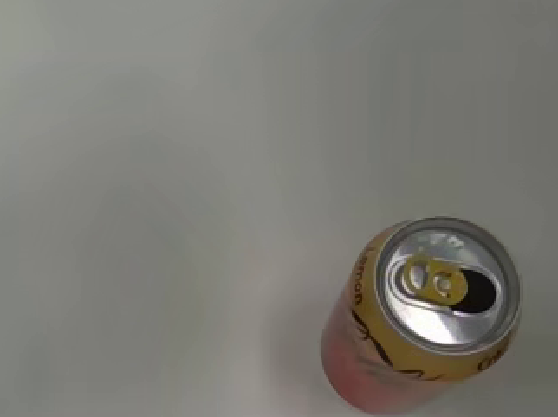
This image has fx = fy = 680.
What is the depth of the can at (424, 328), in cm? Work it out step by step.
Real size ≈ 6.2 cm
Edges: (376, 237), (453, 382)
Apparent size = √((453 - 376)² + (382 - 237)²) = 164 px
Distance from the camera = focal length × real size / apparent size = 680 × 6.2 / 164 = 25.7 cm
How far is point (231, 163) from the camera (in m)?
0.408
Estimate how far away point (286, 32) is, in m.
0.439
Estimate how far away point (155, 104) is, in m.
0.424
